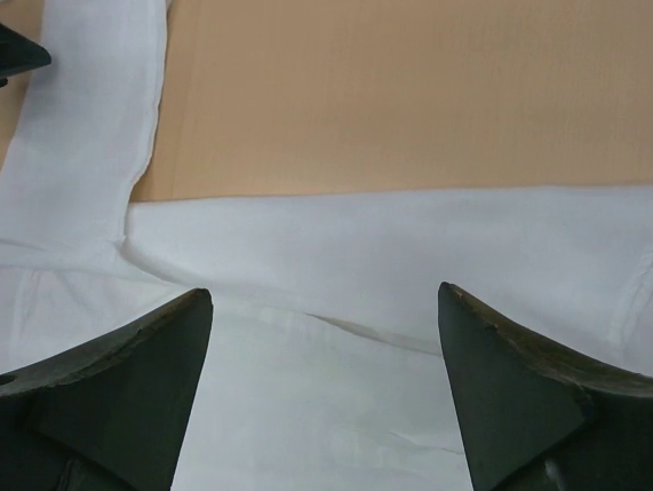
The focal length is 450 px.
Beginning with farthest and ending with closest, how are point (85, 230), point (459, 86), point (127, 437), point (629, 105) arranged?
point (85, 230)
point (459, 86)
point (629, 105)
point (127, 437)

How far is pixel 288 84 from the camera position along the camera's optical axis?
32.0cm

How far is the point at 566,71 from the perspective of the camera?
244 millimetres

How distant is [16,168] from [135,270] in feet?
0.66

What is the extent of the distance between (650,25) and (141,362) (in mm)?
283

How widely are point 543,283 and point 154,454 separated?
0.21 m

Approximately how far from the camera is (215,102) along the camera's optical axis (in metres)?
0.35

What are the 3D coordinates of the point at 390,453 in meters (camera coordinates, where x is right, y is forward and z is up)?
(0.039, 0.273, -0.126)

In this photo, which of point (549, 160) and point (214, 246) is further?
point (214, 246)

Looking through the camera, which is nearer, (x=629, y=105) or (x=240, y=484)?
(x=629, y=105)

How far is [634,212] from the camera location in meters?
0.23

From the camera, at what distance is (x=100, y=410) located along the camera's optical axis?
8.2cm

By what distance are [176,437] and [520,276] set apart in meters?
0.20

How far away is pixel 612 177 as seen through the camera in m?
0.23

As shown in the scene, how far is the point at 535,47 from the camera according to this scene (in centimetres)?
25.1

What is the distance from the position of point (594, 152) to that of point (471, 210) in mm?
71

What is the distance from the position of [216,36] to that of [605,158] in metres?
0.29

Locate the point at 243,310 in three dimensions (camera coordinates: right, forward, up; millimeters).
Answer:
(-58, 319, -45)

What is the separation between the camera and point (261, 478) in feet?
1.02

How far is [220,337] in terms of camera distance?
32.7 centimetres

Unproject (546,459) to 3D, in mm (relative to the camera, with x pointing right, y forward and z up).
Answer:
(35, 72, -35)

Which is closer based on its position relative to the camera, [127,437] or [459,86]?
[127,437]

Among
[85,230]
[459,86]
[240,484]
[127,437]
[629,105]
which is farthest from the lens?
[85,230]
